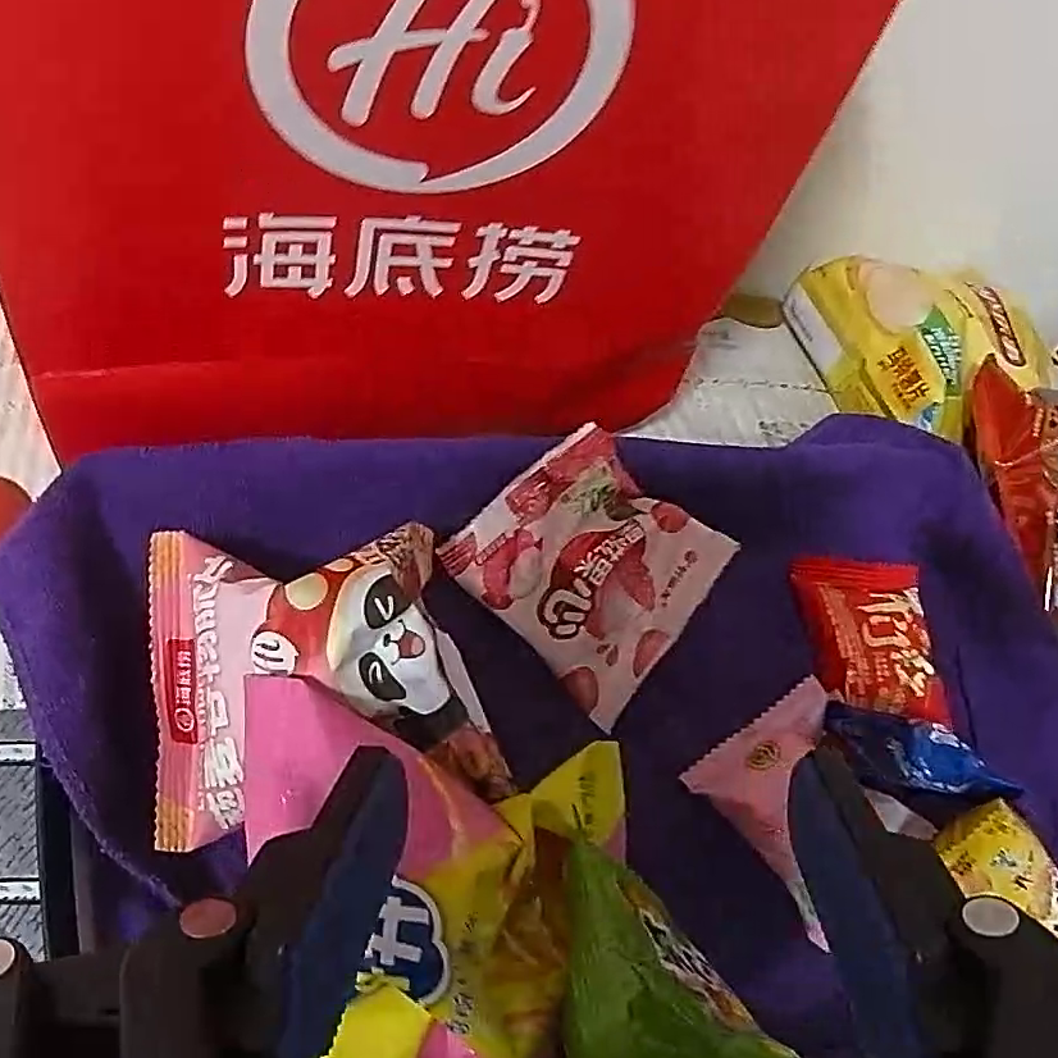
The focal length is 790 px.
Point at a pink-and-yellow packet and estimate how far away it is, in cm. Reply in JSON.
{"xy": [472, 903], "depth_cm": 14.5}
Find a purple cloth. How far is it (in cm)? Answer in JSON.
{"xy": [971, 570], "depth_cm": 29.0}
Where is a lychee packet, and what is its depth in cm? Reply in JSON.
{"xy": [587, 570], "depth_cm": 23.5}
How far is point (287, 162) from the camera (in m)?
0.16
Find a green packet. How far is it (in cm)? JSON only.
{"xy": [664, 1057], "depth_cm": 13.0}
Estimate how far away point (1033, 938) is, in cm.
6.8
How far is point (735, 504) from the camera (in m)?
0.27
